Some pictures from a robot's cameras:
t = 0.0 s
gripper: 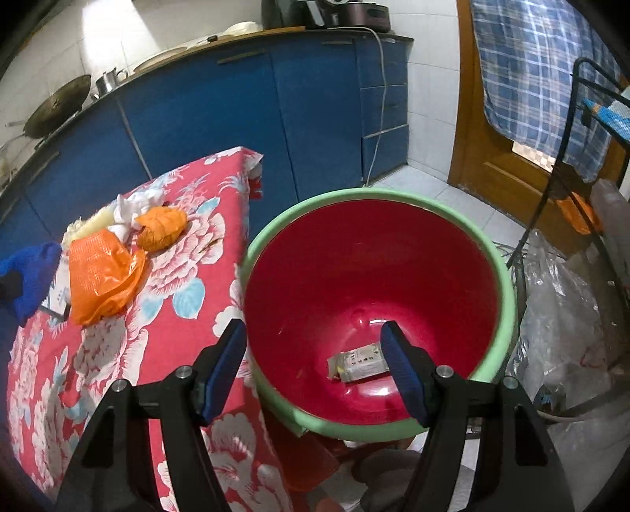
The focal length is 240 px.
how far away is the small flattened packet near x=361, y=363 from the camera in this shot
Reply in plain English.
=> 335 millimetres from the camera.
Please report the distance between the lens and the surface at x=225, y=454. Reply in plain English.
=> It's about 95 millimetres away.
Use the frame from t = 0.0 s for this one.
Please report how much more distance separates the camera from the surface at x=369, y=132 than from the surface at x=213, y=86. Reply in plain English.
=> Roughly 482 millimetres farther from the camera.
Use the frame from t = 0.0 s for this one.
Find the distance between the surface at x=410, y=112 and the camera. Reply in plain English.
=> About 1060 millimetres from the camera.
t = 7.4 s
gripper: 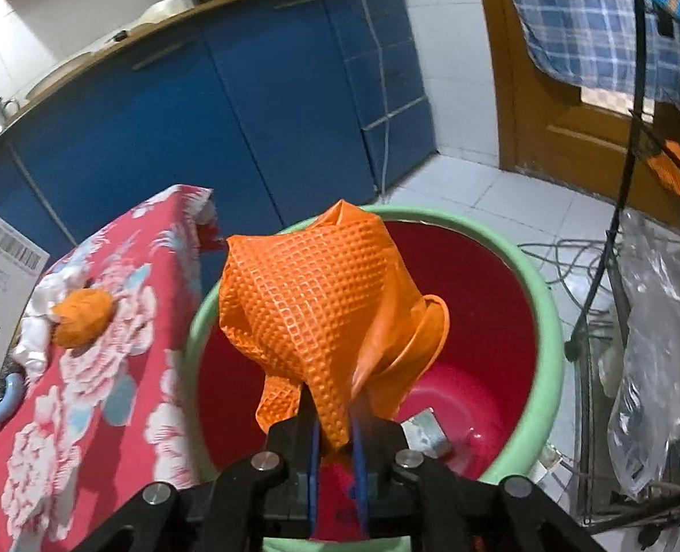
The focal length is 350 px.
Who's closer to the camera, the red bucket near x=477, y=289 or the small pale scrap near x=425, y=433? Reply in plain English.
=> That would be the red bucket.
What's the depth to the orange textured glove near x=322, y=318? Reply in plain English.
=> 101 millimetres or so.
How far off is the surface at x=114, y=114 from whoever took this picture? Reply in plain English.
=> Somewhere near 550 millimetres.
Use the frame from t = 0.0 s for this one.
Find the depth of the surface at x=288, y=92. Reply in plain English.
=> The surface at x=288, y=92 sits about 663 millimetres away.
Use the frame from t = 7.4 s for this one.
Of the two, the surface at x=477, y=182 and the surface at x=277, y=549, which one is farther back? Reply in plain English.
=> The surface at x=477, y=182 sits farther back.
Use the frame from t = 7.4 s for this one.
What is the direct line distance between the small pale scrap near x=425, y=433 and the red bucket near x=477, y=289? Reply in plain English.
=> Somewhere around 188 millimetres.
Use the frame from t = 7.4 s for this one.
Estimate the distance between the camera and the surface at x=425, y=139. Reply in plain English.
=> Around 1298 millimetres.
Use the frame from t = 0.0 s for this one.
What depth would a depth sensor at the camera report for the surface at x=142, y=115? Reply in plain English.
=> It's 436 millimetres away.
